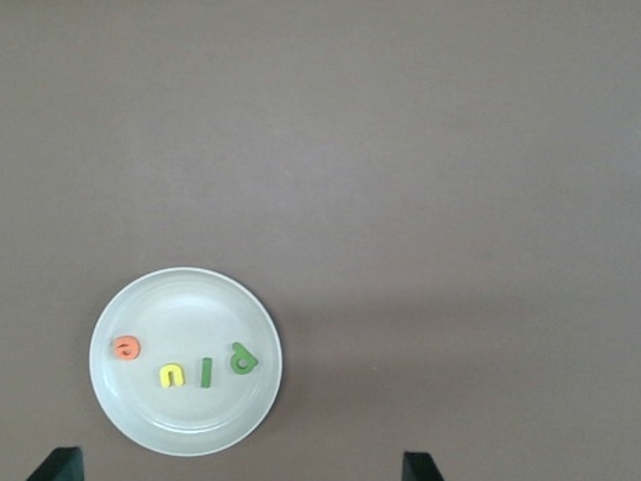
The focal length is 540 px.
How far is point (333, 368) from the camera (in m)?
0.58
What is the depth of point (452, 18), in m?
0.55
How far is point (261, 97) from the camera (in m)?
0.56
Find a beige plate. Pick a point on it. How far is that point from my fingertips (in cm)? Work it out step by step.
Where the fingertips would meet: pixel (247, 462), depth ≈ 16.4 cm
Beige plate: pixel (186, 420), depth ≈ 57.9 cm
Forward = object depth - fingertip depth = 57.9 - 16.4 = 41.5 cm
Right of the fingertips ≈ -9.3 cm
Down from the fingertips ≈ 10.6 cm
Distance = √(forward² + right² + down²) = √(41.5² + (-9.3)² + 10.6²) = 43.8 cm
